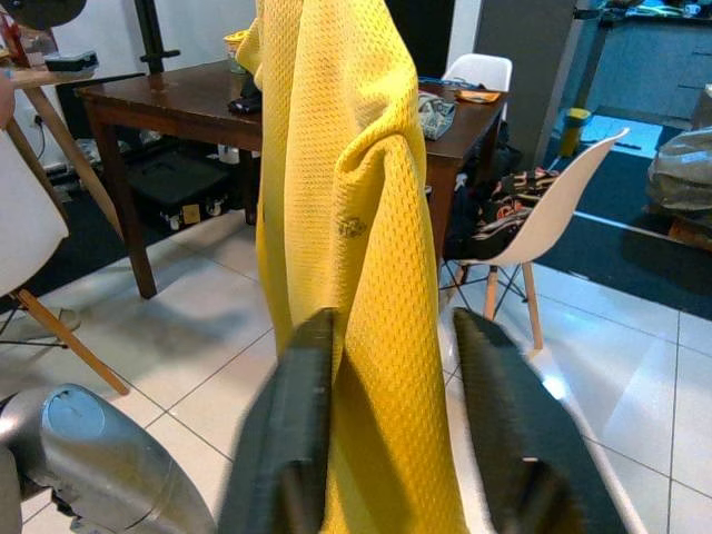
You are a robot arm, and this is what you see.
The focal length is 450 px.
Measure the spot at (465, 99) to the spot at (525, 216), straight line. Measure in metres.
About 0.395 m

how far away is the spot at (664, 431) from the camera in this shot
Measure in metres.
About 1.110 m

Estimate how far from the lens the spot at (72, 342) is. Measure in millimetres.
About 1087 mm

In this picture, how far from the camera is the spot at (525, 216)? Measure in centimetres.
About 97.2 cm

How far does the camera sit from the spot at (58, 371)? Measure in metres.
About 1.208 m

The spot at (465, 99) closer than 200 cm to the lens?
Yes

